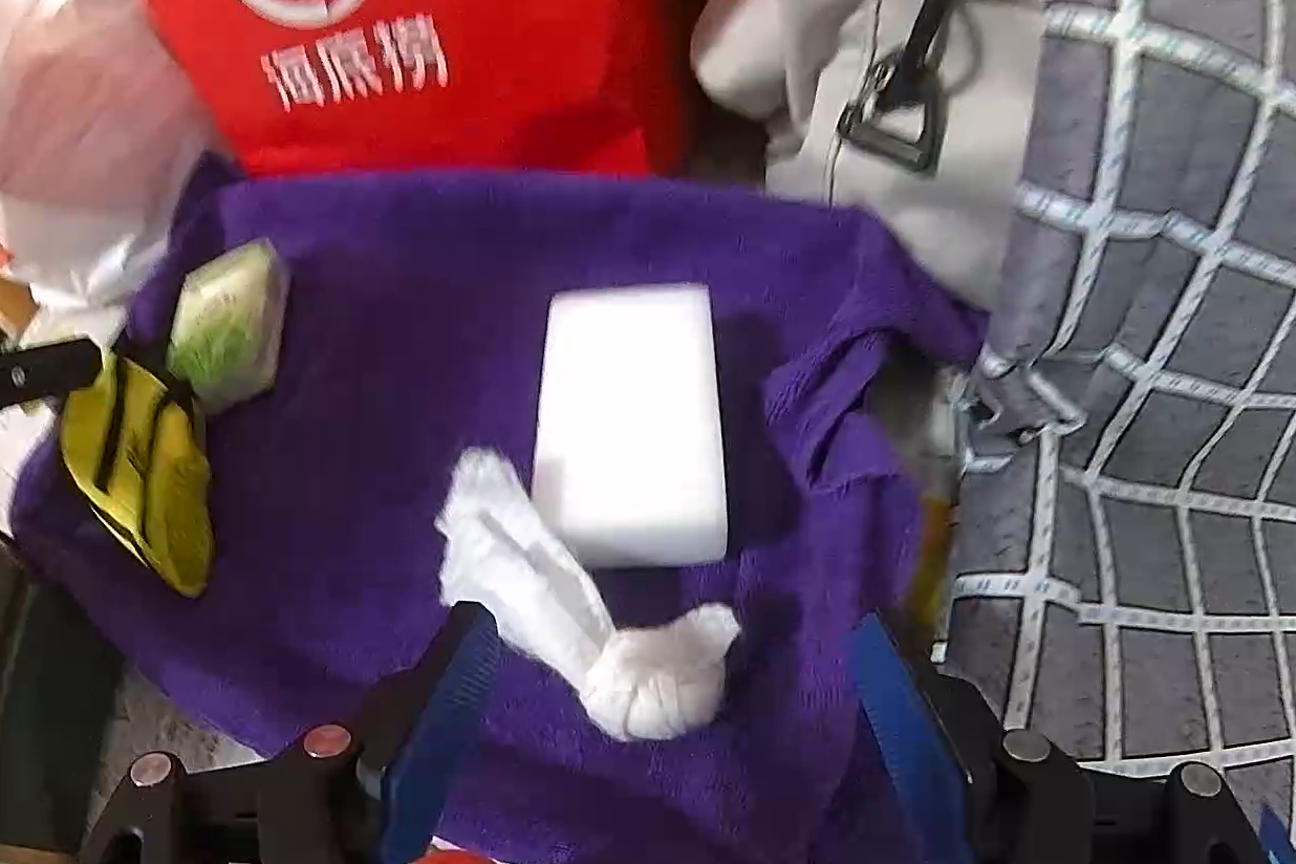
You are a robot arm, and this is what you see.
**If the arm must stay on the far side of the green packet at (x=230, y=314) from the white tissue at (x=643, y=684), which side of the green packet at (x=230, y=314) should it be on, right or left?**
left

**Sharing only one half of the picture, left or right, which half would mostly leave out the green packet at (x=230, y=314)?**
right

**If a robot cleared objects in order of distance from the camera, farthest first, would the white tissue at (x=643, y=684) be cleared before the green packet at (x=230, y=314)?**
no

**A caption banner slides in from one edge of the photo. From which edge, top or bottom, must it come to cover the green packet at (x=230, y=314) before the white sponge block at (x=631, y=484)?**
top

